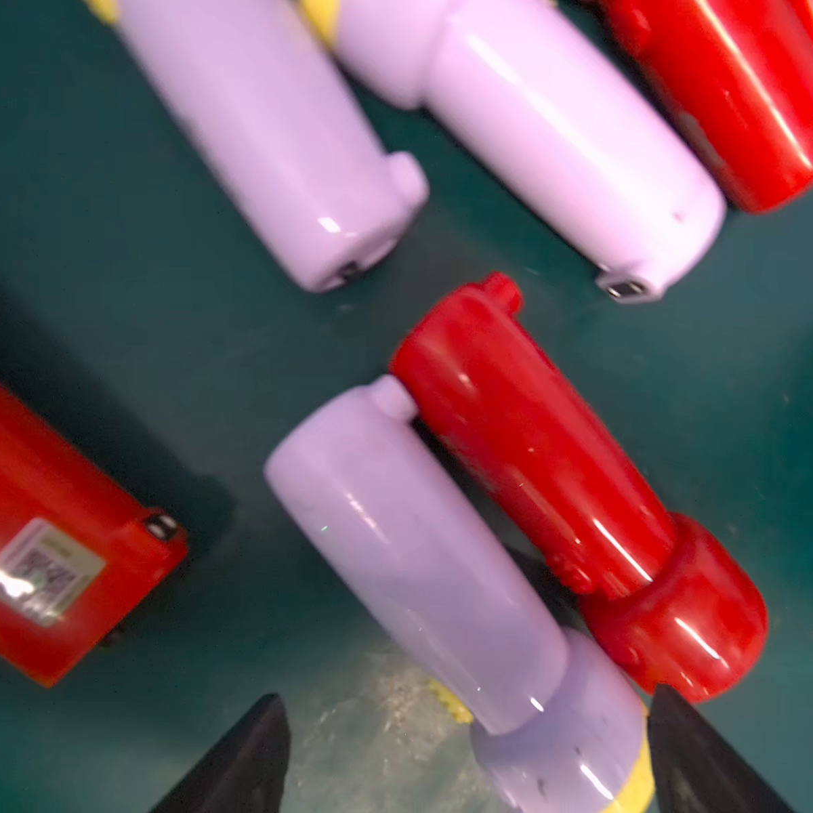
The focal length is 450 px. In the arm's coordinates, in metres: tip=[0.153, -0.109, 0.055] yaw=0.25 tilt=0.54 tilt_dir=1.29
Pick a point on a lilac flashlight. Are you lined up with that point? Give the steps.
Lilac flashlight: pixel (420, 564)
Going straight down, the gripper lands at: (451, 661)
Offset right in the picture ≈ -0.007 m
Offset up in the picture ≈ 0.021 m
Picture right, in the arm's axes = (cos(yaw), sin(yaw)) = (cos(0.25), sin(0.25)) = (0.969, 0.247)
Picture up, in the arm's axes = (-sin(yaw), cos(yaw)) = (-0.247, 0.969)
Move = offset right * picture right + offset up * picture up = -0.007 * (0.969, 0.247) + 0.021 * (-0.247, 0.969) = (-0.012, 0.019) m
Goal = tip + move = (0.153, -0.109) + (-0.012, 0.019) = (0.141, -0.090) m
Length of the move = sqrt((-0.012)^2 + 0.019^2) = 0.022 m
Lined up (within 0.02 m)? 0.022 >= 0.02, so no
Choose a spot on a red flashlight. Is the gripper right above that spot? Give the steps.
Red flashlight: pixel (555, 452)
Going straight down, the gripper lands at: (451, 661)
Offset right in the picture ≈ 0.026 m
Offset up in the picture ≈ 0.045 m
Picture right, in the arm's axes = (cos(yaw), sin(yaw)) = (cos(0.25), sin(0.25)) = (0.969, 0.247)
Picture up, in the arm's axes = (-sin(yaw), cos(yaw)) = (-0.247, 0.969)
Move = offset right * picture right + offset up * picture up = 0.026 * (0.969, 0.247) + 0.045 * (-0.247, 0.969) = (0.014, 0.050) m
Goal = tip + move = (0.153, -0.109) + (0.014, 0.050) = (0.167, -0.059) m
Length of the move = sqrt(0.014^2 + 0.050^2) = 0.052 m
Lined up (within 0.02 m)? 0.052 >= 0.02, so no
